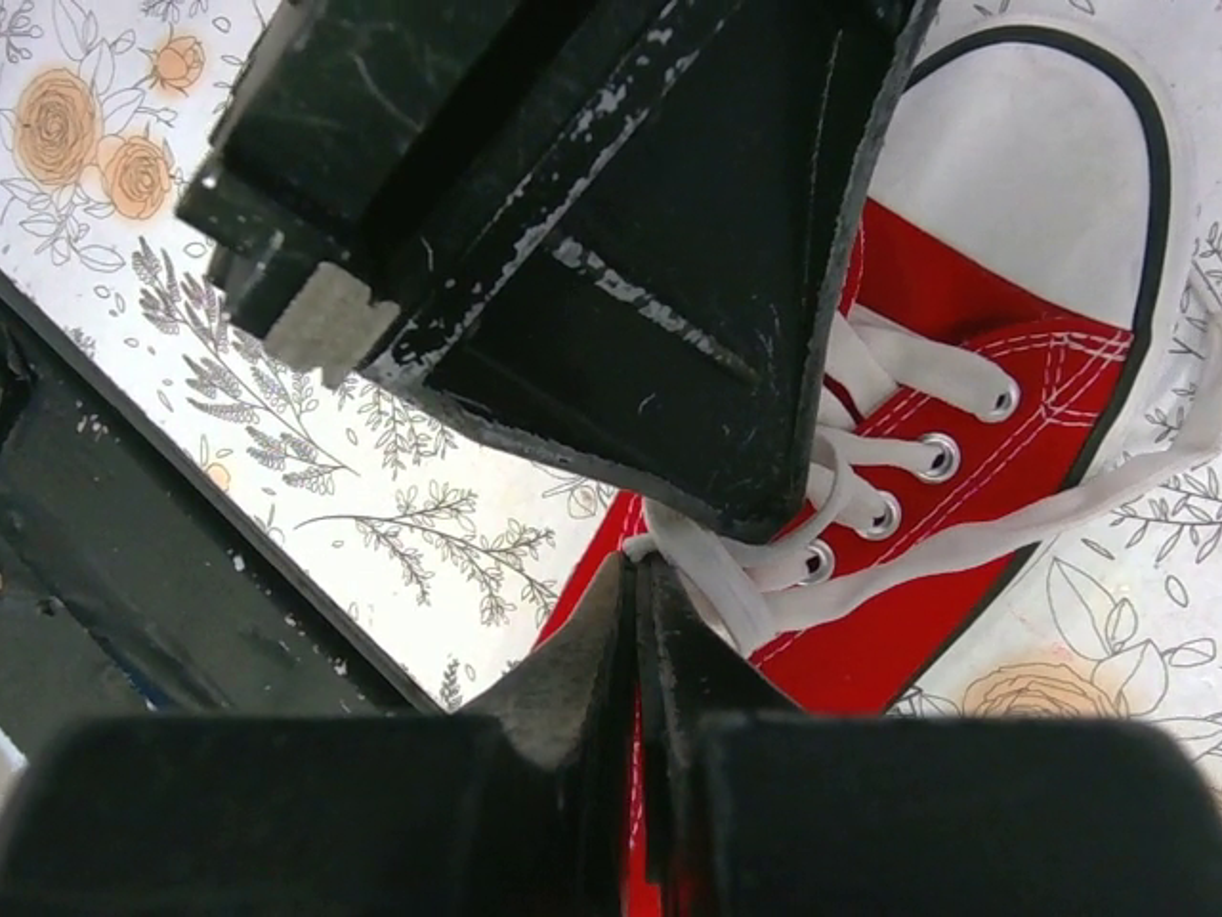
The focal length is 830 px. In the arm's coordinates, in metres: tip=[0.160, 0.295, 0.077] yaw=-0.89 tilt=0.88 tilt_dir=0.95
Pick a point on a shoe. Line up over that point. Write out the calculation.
Shoe: at (1018, 268)
Going straight down, the gripper lands at: (727, 527)
Gap right in the picture: about 0.066 m
Gap up in the picture: about 0.055 m
Picture right, in the arm's axes = (cos(yaw), sin(yaw)) = (cos(-0.89), sin(-0.89)) = (0.629, -0.777)
Picture up, in the arm's axes = (-sin(yaw), cos(yaw)) = (0.777, 0.629)
Move = gap right * picture right + gap up * picture up = 0.066 * (0.629, -0.777) + 0.055 * (0.777, 0.629) = (0.084, -0.017) m
New position = tip + move = (0.160, 0.295) + (0.084, -0.017) = (0.244, 0.278) m
Distance to move = sqrt(0.084^2 + (-0.017)^2) = 0.086 m
Lined up before the move (within 0.02 m)? 0.086 >= 0.02, so no
